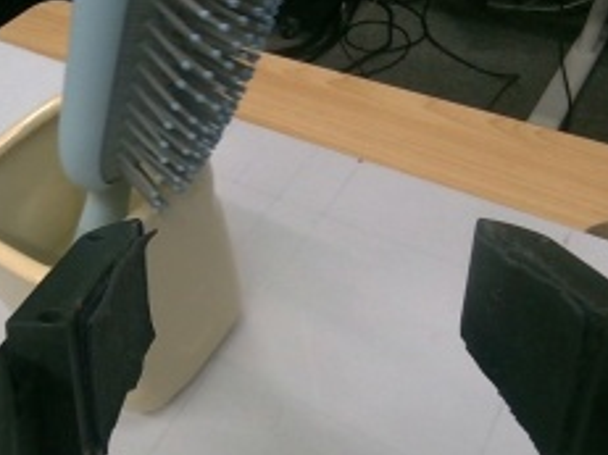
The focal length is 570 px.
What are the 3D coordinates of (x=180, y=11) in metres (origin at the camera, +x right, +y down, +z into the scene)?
(-0.030, -0.052, 0.138)

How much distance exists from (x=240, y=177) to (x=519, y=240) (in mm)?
259

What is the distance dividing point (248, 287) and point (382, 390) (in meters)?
0.09

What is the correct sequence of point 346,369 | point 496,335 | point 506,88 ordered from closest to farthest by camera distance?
point 496,335
point 346,369
point 506,88

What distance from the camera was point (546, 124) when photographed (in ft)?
4.35

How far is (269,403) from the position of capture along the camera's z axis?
9.80 inches

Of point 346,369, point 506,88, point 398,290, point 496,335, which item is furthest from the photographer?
point 506,88

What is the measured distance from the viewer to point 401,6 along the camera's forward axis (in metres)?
1.71

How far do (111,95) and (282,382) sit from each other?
15.7 cm

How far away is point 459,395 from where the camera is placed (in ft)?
0.81

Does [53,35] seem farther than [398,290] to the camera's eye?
Yes

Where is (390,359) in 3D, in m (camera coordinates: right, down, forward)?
(0.039, 0.060, 0.261)

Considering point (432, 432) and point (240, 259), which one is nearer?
point (432, 432)

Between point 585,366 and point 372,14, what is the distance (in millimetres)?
1742

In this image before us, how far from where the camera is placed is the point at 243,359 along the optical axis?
0.26 metres

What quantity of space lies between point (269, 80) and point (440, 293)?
23.3 centimetres

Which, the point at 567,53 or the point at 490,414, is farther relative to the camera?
the point at 567,53

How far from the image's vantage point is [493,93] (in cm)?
142.2

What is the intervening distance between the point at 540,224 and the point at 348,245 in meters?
0.10

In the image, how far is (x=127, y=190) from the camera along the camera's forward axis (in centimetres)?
18.5

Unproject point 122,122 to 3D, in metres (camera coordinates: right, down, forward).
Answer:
(-0.049, -0.028, 0.153)

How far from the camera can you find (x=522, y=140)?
1.247ft

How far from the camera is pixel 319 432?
9.44 inches
